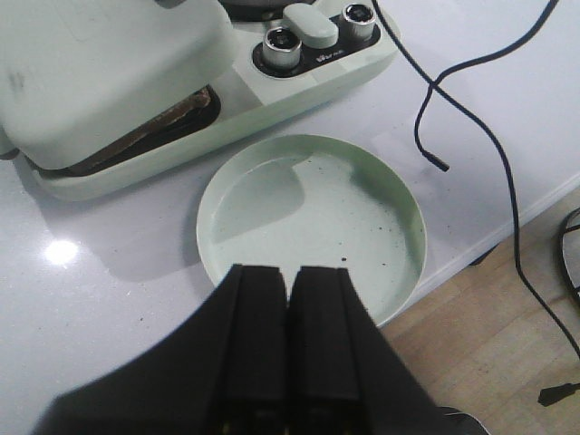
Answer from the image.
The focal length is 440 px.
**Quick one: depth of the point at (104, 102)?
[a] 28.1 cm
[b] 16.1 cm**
a

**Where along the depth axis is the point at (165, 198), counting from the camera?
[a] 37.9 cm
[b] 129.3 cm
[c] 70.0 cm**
a

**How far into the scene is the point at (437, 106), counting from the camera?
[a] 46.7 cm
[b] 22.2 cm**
a

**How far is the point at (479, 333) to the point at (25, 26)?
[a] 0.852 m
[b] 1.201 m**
b

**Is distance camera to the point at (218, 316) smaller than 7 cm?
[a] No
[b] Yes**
a

